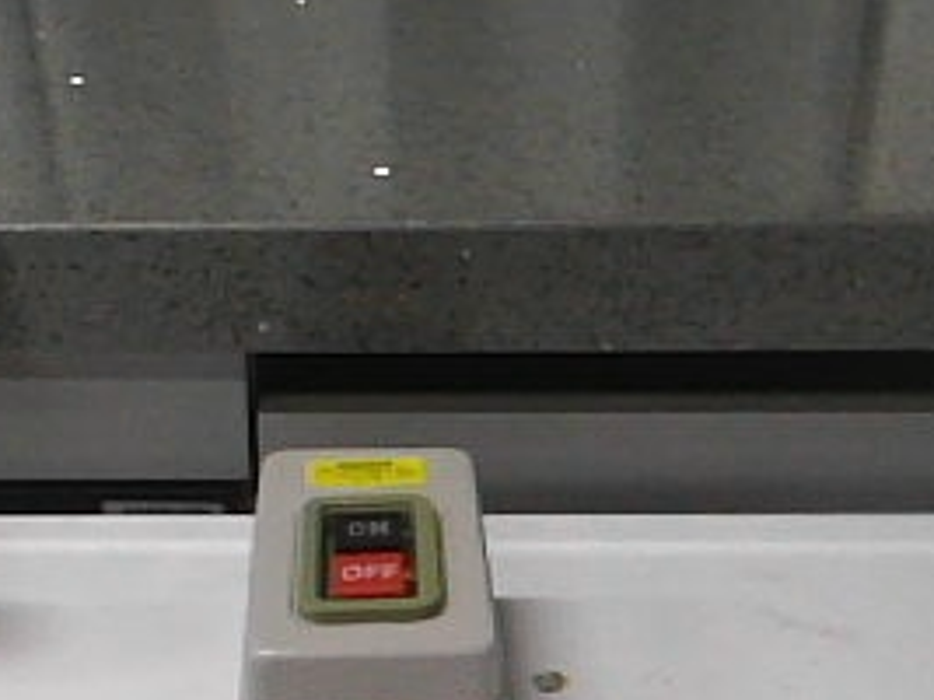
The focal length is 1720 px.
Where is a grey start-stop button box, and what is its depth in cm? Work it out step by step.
Position in the image: (376, 652)
Edges: (247, 640), (499, 633)
Size in the image = sqrt((499 - 247)^2 + (640 - 633)^2) = 252 px
Physical size: about 5.5 cm
Distance = focal length * physical size / size in the image = 1720 * 5.5 / 252 = 37.5 cm
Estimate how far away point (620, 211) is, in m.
0.485
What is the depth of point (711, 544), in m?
0.508
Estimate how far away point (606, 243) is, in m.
0.476
